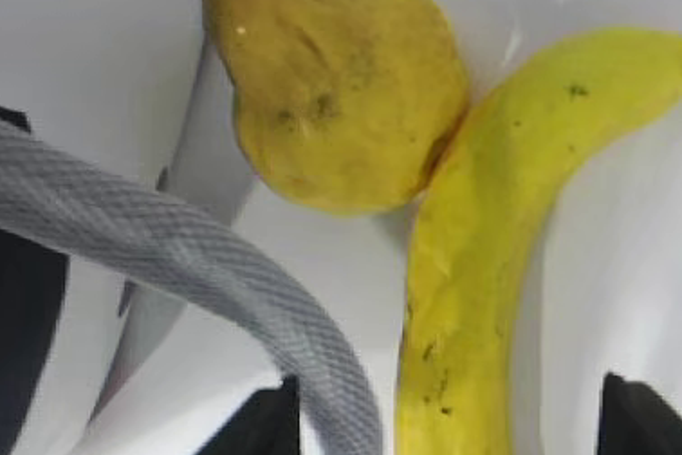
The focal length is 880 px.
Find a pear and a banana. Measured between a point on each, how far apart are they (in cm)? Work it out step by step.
Pear: at (343, 82), depth ≈ 22.9 cm
Banana: at (475, 365), depth ≈ 24.1 cm
Offset across the image ≈ 8.2 cm
Depth offset = 24.1 − 22.9 = 1.2 cm
Total distance = √(offset across the image² + depth offset²) = √(8.2² + 1.2²) = 8.3 cm
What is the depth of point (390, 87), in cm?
23.4
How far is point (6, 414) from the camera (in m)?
0.252
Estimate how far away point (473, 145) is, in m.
0.241
